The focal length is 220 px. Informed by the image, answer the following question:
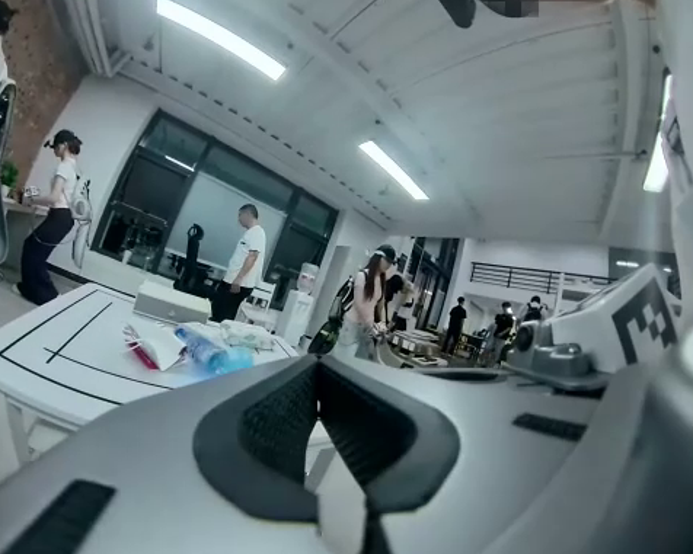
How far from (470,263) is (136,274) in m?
6.62

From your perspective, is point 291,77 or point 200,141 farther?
point 200,141

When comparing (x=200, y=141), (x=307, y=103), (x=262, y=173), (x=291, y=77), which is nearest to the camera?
(x=291, y=77)

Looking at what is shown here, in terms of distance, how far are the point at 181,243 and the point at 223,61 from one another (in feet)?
7.66

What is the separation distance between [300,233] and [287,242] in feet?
0.99

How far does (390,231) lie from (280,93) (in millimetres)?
3545

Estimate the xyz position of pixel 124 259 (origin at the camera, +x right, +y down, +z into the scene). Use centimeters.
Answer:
(-275.4, -13.4, 195.3)

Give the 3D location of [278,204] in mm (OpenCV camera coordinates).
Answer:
(-1110, -1205, 3409)

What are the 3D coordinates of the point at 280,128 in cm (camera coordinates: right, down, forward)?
(-84.9, -199.9, 248.0)

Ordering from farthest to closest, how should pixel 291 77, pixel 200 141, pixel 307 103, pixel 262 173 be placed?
pixel 262 173 → pixel 200 141 → pixel 307 103 → pixel 291 77

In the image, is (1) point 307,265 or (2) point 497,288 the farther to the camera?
(2) point 497,288

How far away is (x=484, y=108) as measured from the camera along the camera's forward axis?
146.0cm

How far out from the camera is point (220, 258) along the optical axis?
2.92 metres

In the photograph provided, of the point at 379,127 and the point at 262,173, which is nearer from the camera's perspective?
the point at 379,127

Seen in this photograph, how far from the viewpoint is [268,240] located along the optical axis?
3405 mm

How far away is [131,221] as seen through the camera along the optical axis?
196.9 centimetres

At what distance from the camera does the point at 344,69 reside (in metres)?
1.27

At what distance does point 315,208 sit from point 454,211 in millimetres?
2426

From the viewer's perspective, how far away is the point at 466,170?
7.790 feet

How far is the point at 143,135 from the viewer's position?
5.799ft

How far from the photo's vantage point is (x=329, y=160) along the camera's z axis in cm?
303.5

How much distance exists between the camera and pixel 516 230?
3.26m

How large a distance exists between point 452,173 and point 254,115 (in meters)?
2.68
